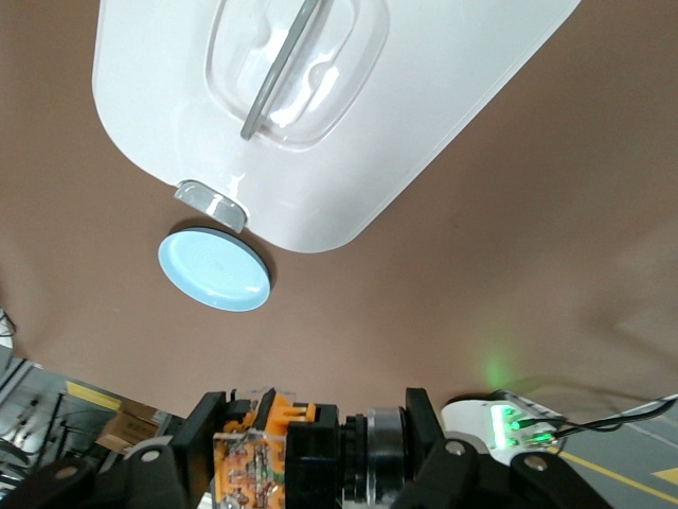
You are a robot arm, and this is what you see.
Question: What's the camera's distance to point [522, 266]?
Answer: 21.5 inches

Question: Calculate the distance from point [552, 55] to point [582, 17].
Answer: 1.3 inches

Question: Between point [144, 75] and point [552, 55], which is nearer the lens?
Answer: Point [144, 75]

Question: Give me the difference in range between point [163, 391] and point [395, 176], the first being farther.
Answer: 31.2 inches

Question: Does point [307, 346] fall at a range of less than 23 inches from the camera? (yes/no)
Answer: No

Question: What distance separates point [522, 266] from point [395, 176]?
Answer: 12.7 inches

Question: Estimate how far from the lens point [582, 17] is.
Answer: 13.5 inches

